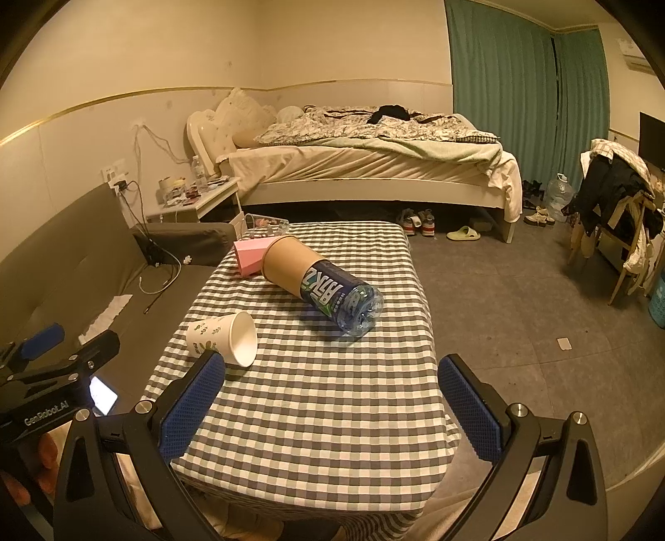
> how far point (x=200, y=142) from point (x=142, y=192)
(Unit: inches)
About 21.3 inches.
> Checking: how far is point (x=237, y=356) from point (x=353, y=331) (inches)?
Straight line: 6.1 inches.
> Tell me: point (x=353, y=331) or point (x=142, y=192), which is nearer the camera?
It's point (x=353, y=331).
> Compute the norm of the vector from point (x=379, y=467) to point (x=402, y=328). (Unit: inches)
About 7.7 inches apart.
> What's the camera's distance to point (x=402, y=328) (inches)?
Roughly 13.8 inches from the viewpoint.
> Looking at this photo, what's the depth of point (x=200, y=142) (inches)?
Maybe 52.8 inches.
